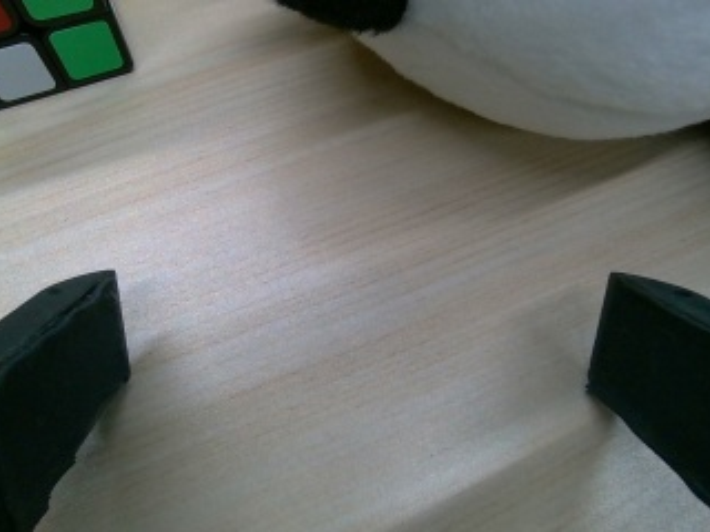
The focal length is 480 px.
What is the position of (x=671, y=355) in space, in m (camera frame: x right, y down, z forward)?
(0.045, 0.013, 0.072)

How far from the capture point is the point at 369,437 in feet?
0.30

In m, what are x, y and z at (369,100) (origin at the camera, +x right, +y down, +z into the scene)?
(0.004, -0.044, 0.130)

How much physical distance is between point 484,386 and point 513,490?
0.063 feet

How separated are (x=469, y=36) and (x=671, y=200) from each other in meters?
0.07

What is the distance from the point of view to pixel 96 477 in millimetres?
84

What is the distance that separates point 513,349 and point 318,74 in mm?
88

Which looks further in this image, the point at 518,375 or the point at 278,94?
the point at 278,94

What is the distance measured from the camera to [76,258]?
0.339 ft

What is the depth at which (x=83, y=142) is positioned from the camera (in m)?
0.12

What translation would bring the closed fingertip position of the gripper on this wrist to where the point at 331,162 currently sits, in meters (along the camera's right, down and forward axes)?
(-0.006, -0.033, 0.006)

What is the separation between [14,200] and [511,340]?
0.12 meters

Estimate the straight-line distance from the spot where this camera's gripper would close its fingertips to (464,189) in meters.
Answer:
0.04

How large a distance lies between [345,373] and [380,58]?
90mm

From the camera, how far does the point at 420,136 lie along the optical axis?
126 mm

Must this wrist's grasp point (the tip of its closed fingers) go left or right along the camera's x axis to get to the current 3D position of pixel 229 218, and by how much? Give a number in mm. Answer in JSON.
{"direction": "left", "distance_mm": 29}

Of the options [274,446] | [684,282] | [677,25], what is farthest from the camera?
[684,282]

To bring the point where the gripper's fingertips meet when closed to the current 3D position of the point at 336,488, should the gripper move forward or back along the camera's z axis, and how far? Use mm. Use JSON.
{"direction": "back", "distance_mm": 27}

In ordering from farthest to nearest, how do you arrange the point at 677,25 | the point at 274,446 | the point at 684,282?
the point at 684,282, the point at 274,446, the point at 677,25

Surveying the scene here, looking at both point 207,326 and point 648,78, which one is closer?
point 648,78

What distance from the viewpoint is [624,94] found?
7.8 centimetres

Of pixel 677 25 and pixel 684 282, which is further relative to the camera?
pixel 684 282

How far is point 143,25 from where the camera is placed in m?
0.14

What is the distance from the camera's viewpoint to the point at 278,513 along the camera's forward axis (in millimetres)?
85

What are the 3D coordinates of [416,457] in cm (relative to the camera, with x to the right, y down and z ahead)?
(1.1, 3.6, 9.1)

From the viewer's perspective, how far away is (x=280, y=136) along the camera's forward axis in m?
0.12
